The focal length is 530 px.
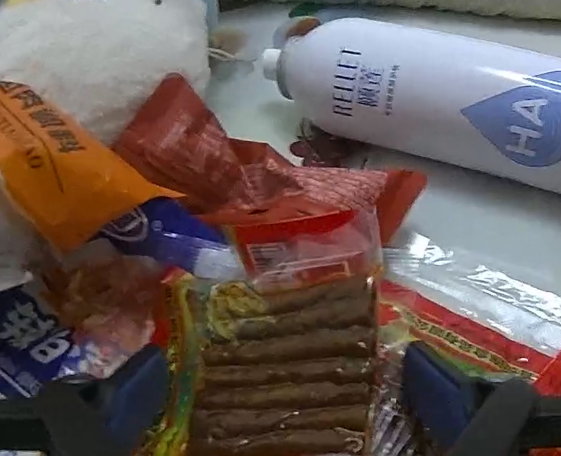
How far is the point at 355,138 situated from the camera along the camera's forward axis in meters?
0.24

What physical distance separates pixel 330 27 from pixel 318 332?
0.515ft

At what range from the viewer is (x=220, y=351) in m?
0.14

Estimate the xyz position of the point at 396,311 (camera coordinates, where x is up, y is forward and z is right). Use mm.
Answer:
(-30, 185, 41)

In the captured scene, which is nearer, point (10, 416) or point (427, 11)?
point (10, 416)

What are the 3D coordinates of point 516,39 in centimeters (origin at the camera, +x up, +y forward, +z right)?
(12.5, 31.1, 15.6)

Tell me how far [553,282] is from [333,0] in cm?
27.0

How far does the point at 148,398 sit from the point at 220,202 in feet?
0.41

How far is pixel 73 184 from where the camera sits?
147 millimetres

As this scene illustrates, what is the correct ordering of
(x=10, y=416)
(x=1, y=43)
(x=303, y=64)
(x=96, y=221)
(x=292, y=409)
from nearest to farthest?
(x=10, y=416) → (x=292, y=409) → (x=96, y=221) → (x=1, y=43) → (x=303, y=64)

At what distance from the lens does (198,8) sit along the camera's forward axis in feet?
0.83

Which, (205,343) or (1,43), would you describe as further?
(1,43)

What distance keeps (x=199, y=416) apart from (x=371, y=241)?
74mm

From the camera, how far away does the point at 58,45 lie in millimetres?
193

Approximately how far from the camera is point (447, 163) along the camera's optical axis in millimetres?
238

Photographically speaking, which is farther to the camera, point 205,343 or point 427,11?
point 427,11

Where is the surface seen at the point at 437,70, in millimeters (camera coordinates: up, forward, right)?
(65, 207, 65)

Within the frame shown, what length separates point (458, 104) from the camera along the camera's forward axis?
0.20 meters

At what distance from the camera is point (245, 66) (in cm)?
32.0

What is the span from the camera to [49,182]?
143 mm

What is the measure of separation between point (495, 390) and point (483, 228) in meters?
0.14

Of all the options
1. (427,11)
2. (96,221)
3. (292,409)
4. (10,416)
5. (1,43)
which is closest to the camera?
(10,416)

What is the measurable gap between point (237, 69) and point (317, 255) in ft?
0.64
